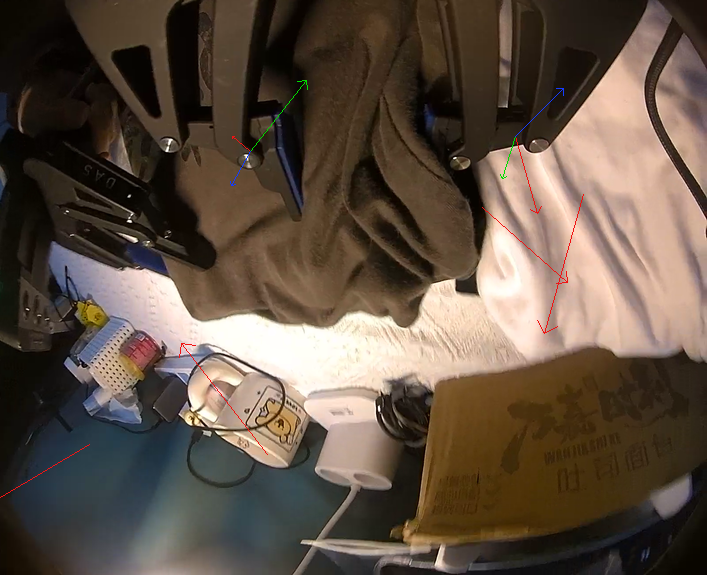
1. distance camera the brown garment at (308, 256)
approximately 4.8 inches
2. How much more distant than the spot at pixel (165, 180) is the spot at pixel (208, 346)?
approximately 6.1 inches
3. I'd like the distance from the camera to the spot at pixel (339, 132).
approximately 3.5 inches
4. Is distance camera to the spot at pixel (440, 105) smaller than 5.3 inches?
yep
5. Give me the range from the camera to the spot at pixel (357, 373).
approximately 9.1 inches
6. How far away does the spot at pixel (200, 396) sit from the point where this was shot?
approximately 9.6 inches
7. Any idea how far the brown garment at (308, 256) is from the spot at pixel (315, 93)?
approximately 2.8 inches
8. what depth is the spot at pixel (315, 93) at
approximately 3.3 inches
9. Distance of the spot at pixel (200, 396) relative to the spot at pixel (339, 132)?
approximately 11.3 inches
